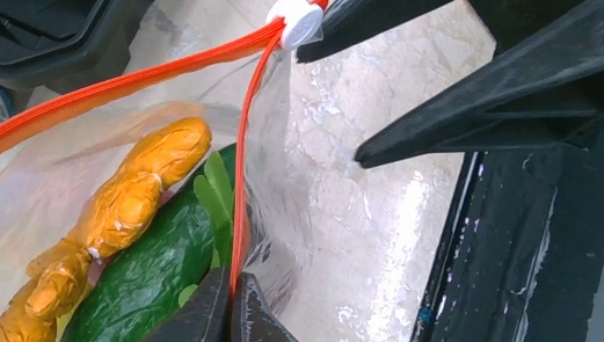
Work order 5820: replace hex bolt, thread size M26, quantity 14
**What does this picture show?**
A clear bag with an orange zip seal lies open on a pale marbled surface, holding a lumpy orange-yellow item and shiny green items, with black gripper fingers at the edges of the view.

**how far away is the white slider near (296, 17) from the camera in this shot**
Maybe 6 in.

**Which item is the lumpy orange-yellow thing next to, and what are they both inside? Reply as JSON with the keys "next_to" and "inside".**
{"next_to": "shiny dark green item", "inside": "clear zip bag"}

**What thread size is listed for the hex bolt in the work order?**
M26

**Compute the depth of the point near (144, 279) in camera coordinates.**
Roughly 7 in.

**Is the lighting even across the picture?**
No, there is a bright glare on the pale surface near the lower part of the view.

**Out of the spot at pixel (353, 39) and the spot at pixel (456, 284), which is closer in?**
Should be the spot at pixel (353, 39).

